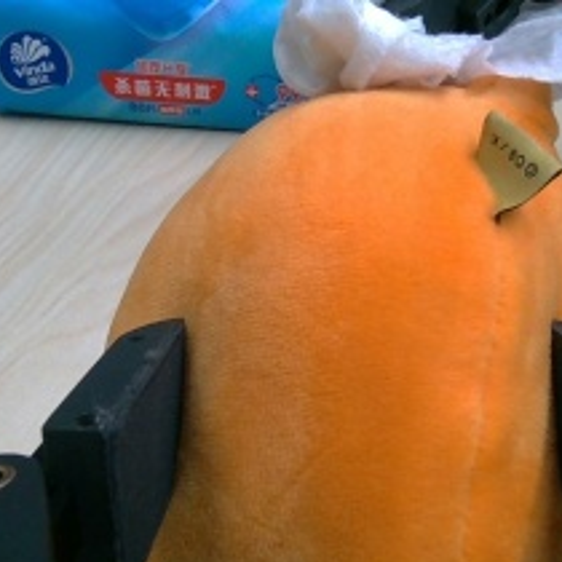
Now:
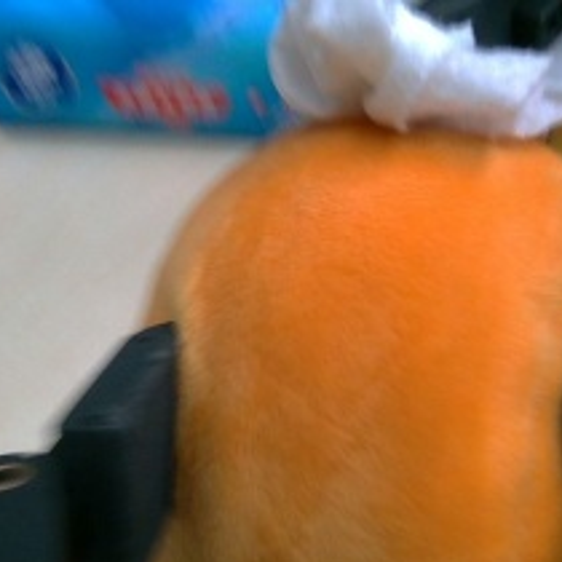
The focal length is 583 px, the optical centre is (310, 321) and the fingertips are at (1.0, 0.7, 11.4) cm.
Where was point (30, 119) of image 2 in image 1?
[29, 109]
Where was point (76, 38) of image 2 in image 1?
[76, 31]
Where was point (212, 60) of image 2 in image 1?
[209, 51]
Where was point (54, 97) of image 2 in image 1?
[53, 88]
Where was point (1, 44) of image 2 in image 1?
[2, 37]
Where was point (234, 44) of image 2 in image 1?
[230, 37]
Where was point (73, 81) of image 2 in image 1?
[72, 72]
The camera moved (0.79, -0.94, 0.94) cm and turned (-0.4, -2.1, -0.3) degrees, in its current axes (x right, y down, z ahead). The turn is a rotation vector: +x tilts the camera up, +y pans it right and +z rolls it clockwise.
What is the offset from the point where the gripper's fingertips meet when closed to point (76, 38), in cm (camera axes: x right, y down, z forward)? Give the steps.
In image 1: (76, 31)
Lens distortion: small
With the camera's turn undone = (76, 31) rotated by (0.4, 2.1, 0.3) degrees = (101, 29)
Shift in x = 101 - 76 = 25 px
Pixels from centre = 101 - 310 = -209 px
Depth = (focal length * move right - pixels from centre * move ahead) / shift = (583 * 0.79 - (-209) * 0.94) / 25 = (460.57 - (-196.46)) / 25 = 657.03 / 25 = 26.3 cm
Right of the camera ~ -10.7 cm
Down from the camera ~ -12.9 cm
From the fingertips = (right, down, depth) - fingertips = (-10.7, -12.9, 26.3) - (1.0, 0.7, 11.4) = (-11.7, -13.6, 14.9) cm
If I closed now, would that point be between the fingertips? no
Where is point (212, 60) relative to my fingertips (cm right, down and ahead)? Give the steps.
In image 1: (209, 51)
Lens distortion: small
With the camera's turn undone = (209, 51) rotated by (0.4, 2.1, 0.3) degrees = (232, 47)
Shift in x = 232 - 212 = 20 px
Pixels from centre = 232 - 310 = -78 px
Depth = (focal length * move right - pixels from centre * move ahead) / shift = (583 * 0.79 - (-78) * 0.94) / 20 = (460.57 - (-73.32)) / 20 = 533.89 / 20 = 26.7 cm
Right of the camera = (x - centre x) * depth / focal length = (212 - 310) * 26.7 / 583 = -4.5 cm
Down from the camera = (y - centre y) * depth / focal length = (60 - 321) * 26.7 / 583 = -12.0 cm
From the fingertips = (right, down, depth) - fingertips = (-4.5, -12.0, 26.7) - (1.0, 0.7, 11.4) = (-5.5, -12.7, 15.3) cm
If I closed now, would that point be between the fingertips? no
